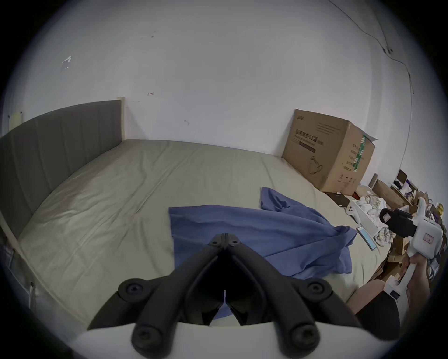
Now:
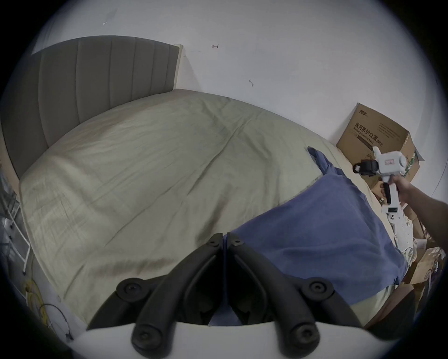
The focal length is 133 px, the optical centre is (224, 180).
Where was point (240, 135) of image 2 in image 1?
[161, 190]
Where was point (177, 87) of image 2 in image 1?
[126, 138]
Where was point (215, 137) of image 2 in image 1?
[141, 197]
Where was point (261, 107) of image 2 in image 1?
[201, 142]
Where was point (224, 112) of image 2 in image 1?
[157, 164]
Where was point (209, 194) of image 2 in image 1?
[130, 245]
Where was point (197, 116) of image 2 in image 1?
[132, 177]
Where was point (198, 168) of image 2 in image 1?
[126, 228]
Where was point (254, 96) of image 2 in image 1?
[192, 134]
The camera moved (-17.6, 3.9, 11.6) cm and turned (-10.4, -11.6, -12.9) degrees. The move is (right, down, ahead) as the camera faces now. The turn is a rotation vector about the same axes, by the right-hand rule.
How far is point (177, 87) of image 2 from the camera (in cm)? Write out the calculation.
Match in image 1: (126, 138)
Lens distortion: too large to triangulate
Estimated depth ~ 88.3 cm
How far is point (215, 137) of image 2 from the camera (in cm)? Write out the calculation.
Match in image 1: (141, 197)
Lens distortion: too large to triangulate
Estimated depth ~ 33.1 cm
